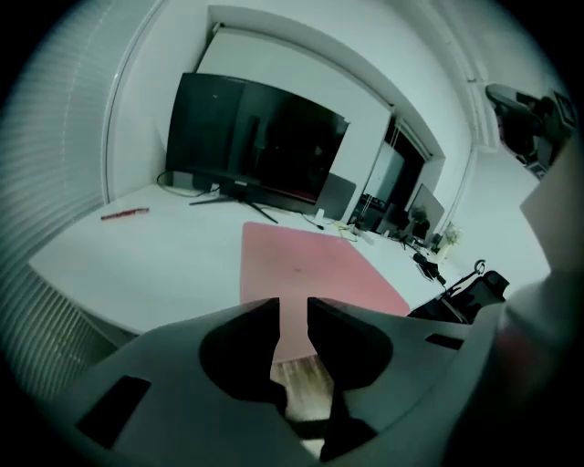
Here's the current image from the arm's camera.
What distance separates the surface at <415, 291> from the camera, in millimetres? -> 411 mm
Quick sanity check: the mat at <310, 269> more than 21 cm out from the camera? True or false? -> True
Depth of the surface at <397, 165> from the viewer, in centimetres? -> 117.8 cm
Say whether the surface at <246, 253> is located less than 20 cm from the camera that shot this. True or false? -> False
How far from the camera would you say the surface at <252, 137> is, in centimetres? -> 41.6 cm
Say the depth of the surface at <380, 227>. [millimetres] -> 963 mm
